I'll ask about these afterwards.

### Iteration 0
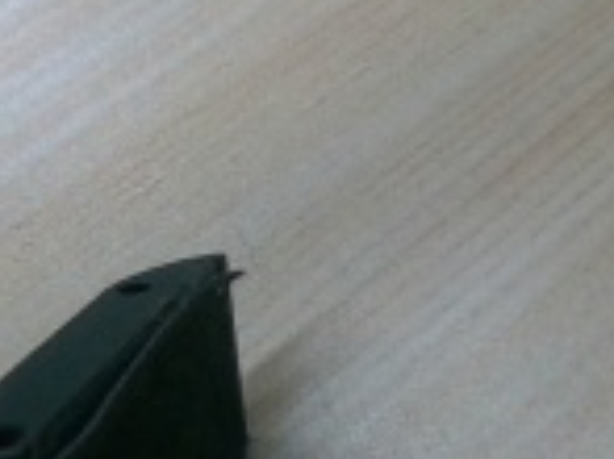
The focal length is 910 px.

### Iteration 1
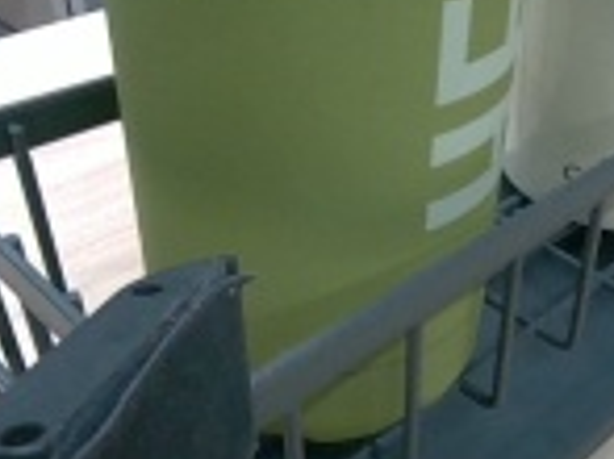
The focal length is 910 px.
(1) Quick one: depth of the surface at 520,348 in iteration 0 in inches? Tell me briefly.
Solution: Approximately 4.2 in.
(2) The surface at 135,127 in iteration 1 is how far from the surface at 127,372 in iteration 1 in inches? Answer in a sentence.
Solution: The distance is about 3.4 in.
